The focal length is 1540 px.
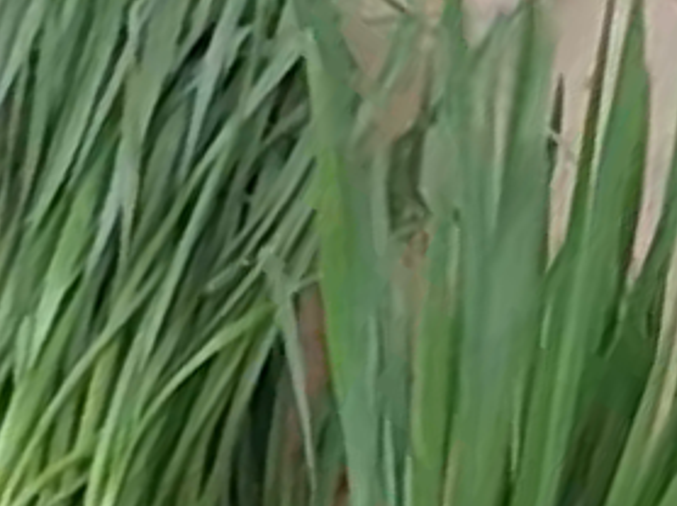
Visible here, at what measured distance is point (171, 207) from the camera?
0.549m

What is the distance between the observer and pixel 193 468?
482 mm

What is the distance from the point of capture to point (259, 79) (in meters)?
0.609

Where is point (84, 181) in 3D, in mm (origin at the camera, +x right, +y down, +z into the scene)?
(-91, -26, 559)

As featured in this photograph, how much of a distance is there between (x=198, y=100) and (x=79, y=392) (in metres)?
0.148

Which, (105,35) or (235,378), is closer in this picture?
(235,378)

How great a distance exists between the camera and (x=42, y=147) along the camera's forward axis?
588 millimetres

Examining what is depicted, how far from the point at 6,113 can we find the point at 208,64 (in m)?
0.082

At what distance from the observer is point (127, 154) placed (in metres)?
0.565

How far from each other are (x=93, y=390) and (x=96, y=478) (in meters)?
0.033

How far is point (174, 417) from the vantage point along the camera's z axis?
0.488 metres

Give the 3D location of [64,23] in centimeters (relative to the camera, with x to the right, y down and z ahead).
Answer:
(-11.3, -9.5, 64.6)

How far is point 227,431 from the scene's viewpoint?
492 mm

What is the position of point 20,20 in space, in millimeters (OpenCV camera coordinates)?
(-132, -96, 651)

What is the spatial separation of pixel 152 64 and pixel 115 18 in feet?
0.132

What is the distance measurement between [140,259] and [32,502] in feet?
0.330

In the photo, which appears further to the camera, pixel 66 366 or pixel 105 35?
pixel 105 35

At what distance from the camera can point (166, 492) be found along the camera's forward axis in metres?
0.475

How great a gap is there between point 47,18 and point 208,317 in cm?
19.5

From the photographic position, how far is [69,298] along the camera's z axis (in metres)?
0.512
